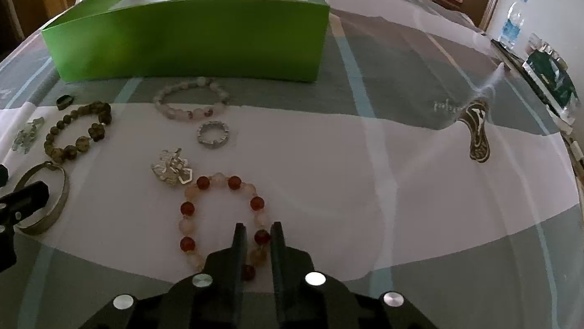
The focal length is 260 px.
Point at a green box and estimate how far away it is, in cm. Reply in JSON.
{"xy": [223, 20], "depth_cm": 17.0}
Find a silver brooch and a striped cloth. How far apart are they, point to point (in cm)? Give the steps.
Silver brooch: at (173, 170), depth ≈ 14.9 cm
Striped cloth: at (364, 168), depth ≈ 16.1 cm
Offset in the image plane ≈ 12.2 cm
Depth offset = 16.1 - 14.9 = 1.2 cm
Distance = √(offset in the image plane² + depth offset²) = √(12.2² + 1.2²) = 12.3 cm
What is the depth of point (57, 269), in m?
0.108
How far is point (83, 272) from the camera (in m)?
0.110
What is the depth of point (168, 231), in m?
0.131
